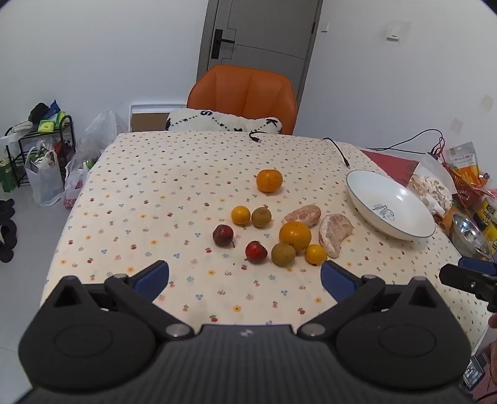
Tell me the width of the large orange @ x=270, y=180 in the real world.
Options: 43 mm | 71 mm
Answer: 43 mm
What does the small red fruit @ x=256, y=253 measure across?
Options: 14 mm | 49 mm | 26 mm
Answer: 26 mm
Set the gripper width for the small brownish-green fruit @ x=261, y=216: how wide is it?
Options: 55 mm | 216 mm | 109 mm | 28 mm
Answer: 28 mm
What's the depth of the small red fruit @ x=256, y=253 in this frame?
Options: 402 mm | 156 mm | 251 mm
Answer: 251 mm
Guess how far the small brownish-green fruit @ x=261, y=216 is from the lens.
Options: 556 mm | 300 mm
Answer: 300 mm
